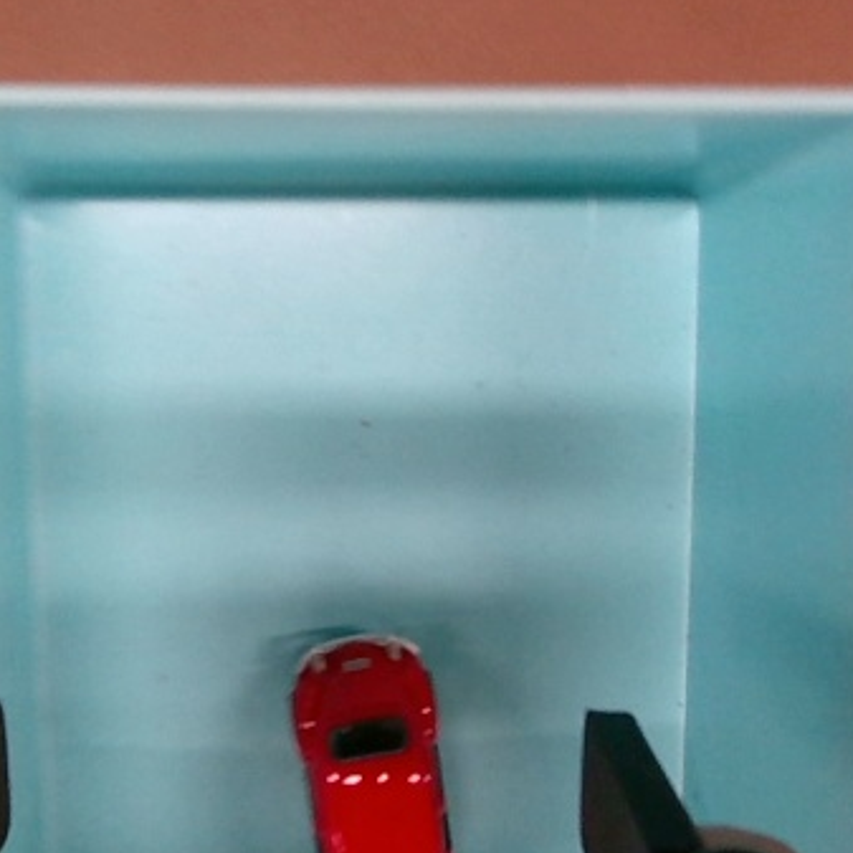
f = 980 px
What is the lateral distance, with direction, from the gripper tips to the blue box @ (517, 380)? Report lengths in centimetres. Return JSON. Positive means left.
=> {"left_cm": -6.3}
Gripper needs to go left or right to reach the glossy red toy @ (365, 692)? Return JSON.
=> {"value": "right"}
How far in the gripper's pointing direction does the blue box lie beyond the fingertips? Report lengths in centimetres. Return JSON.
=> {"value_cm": 17.2}
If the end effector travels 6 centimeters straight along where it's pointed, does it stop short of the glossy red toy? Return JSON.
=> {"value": true}
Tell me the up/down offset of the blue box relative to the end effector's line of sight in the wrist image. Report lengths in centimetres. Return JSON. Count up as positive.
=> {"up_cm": 3.9}
